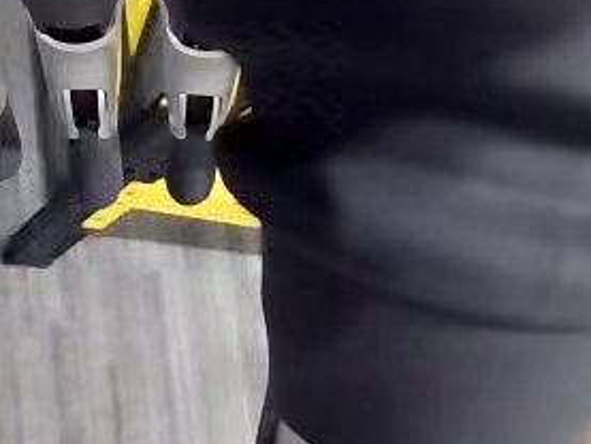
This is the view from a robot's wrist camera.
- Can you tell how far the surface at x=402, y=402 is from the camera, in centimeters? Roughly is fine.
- 7 cm
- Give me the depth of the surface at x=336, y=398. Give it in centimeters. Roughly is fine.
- 7 cm
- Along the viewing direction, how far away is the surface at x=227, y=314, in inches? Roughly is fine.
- 32 in
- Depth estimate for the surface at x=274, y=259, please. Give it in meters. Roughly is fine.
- 0.07 m
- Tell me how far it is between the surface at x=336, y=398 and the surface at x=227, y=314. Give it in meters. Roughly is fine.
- 0.74 m
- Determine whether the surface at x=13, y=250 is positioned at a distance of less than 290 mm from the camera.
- No
